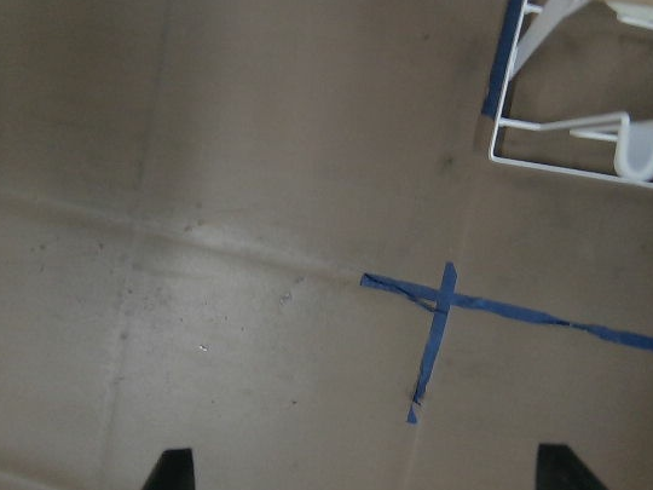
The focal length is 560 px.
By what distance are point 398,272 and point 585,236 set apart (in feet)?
0.440

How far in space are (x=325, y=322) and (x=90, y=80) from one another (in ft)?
0.879

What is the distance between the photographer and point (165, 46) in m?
0.436

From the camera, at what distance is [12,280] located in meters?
0.473

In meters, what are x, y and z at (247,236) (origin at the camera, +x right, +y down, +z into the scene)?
(-0.062, -0.007, 0.438)

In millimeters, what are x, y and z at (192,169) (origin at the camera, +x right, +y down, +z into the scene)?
(-105, -59, 441)

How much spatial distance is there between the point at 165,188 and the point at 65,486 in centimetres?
27.7

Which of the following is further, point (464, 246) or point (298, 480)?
point (298, 480)

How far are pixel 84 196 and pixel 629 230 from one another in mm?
415

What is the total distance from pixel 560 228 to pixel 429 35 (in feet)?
0.543

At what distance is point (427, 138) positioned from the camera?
411mm

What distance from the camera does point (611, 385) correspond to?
0.405 metres

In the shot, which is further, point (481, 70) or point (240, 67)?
point (240, 67)

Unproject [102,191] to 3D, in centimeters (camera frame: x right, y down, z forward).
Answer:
(-18.1, -4.3, 45.4)

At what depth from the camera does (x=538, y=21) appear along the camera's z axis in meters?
0.299

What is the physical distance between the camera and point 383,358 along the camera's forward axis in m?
0.429

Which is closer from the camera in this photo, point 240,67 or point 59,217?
point 240,67

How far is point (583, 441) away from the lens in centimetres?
41.1

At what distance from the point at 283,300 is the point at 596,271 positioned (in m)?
0.229

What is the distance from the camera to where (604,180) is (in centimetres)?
39.5

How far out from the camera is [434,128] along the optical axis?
1.345ft
